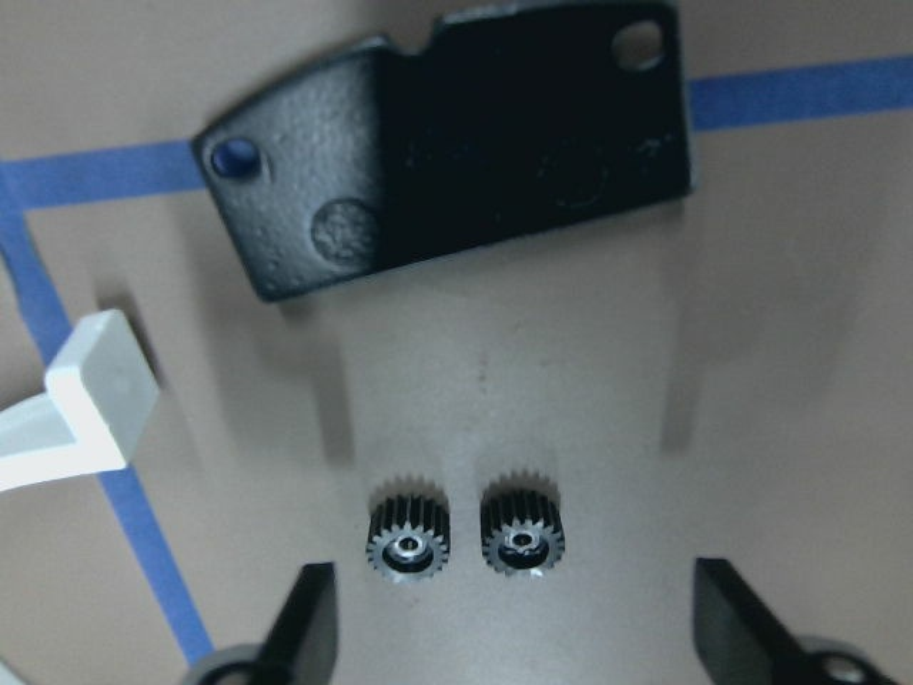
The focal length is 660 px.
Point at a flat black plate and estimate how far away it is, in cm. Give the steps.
Position in the image: (457, 143)
Edges: (213, 197), (681, 77)
Apparent span = √((681 - 213)² + (197 - 77)²) = 483 px
True span ≈ 8.8 cm
Depth = focal length × true span / apparent span = 660 × 8.8 / 483 = 12.0 cm
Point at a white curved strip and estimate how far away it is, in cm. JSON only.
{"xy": [86, 414], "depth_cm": 12.8}
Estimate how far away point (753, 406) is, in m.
0.16
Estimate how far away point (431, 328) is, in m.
0.15
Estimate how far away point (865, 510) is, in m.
0.18
